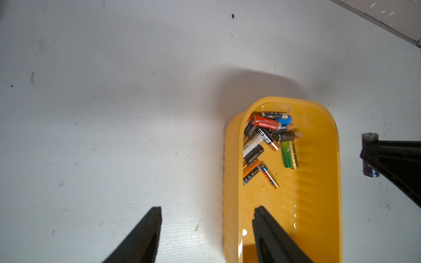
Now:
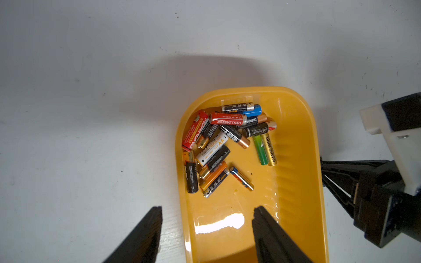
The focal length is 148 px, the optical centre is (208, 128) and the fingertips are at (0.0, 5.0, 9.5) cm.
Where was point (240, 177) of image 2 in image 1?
[268, 174]
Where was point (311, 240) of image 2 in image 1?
[327, 239]
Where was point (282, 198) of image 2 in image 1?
[300, 200]
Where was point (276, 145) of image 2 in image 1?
[299, 152]
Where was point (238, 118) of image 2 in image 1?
[275, 124]
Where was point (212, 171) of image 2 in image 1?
[248, 164]
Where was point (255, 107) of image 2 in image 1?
[288, 117]
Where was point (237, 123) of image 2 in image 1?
[274, 127]
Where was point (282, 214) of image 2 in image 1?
[299, 214]
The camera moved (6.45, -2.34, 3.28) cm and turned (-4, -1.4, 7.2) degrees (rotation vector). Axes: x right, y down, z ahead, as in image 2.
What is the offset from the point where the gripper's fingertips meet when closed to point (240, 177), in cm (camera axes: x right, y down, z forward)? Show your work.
In image 1: (268, 174)
Lens distortion: small
With the camera's turn undone = (268, 174) rotated by (4, 1.4, -7.2) degrees = (276, 155)
Shift in x = 276 - 240 = 36 px
Pixels from centre = 276 - 208 = 68 px
Depth = (focal length * move right - pixels from centre * move ahead) / shift = (148 * 6.45 - 68 * 3.28) / 36 = (954.6 - 223.04) / 36 = 731.56 / 36 = 20.3 cm
Right of the camera: about 4.3 cm
Down from the camera: about 6.2 cm
Offset = (right, down, depth) - fingertips = (4.3, 6.2, 20.3) - (0.0, 5.0, 9.5) = (4.3, 1.2, 10.8) cm
Would closing now pinch that exact spot? no
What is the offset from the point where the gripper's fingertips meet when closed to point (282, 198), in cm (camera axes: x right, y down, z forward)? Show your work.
In image 1: (300, 200)
Lens distortion: small
With the camera's turn undone = (300, 200) rotated by (4, 1.4, -7.2) degrees = (310, 177)
Shift in x = 310 - 282 = 28 px
Pixels from centre = 310 - 208 = 102 px
Depth = (focal length * move right - pixels from centre * move ahead) / shift = (148 * 6.45 - 102 * 3.28) / 28 = (954.6 - 334.56) / 28 = 620.04 / 28 = 22.1 cm
Right of the camera: about 11.1 cm
Down from the camera: about 9.8 cm
Offset = (right, down, depth) - fingertips = (11.1, 9.8, 22.1) - (0.0, 5.0, 9.5) = (11.1, 4.8, 12.6) cm
Would closing now pinch that exact spot? no
